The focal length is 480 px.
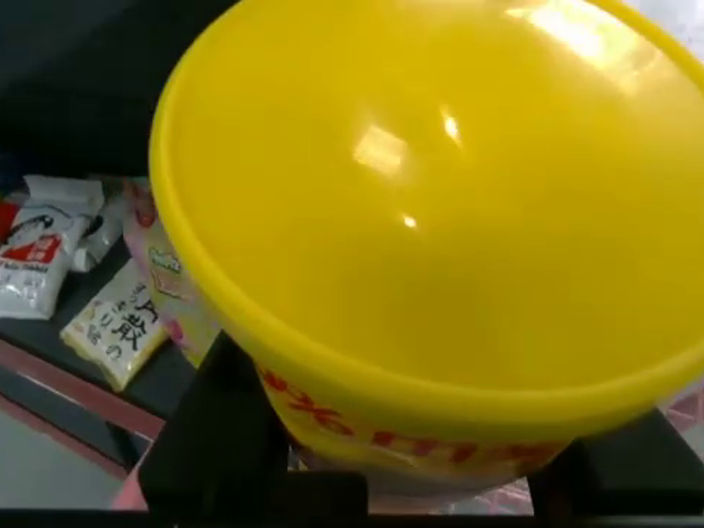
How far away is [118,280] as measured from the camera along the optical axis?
1.950 feet

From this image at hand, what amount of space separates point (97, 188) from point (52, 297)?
0.523 ft

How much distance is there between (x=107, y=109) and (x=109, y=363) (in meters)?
0.349

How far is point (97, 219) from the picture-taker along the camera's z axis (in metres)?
0.672

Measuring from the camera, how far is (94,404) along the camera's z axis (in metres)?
0.552

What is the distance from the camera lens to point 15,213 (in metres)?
0.696

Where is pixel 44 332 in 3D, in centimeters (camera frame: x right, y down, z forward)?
(-38.3, 8.5, 59.7)

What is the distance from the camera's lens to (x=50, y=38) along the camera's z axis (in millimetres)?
594

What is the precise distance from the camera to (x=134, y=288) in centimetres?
58.4

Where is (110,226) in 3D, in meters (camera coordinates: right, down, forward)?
(-0.342, -0.052, 0.679)

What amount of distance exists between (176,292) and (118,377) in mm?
164

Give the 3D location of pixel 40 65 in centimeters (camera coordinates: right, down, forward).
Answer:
(-41.8, -26.6, 64.4)

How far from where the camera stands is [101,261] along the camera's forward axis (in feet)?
2.160

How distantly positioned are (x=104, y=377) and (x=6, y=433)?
2.401ft

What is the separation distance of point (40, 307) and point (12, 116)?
375 mm

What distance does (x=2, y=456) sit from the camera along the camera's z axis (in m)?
1.018

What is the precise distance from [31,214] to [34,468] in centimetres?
62.4

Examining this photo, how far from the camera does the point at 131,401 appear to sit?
522mm
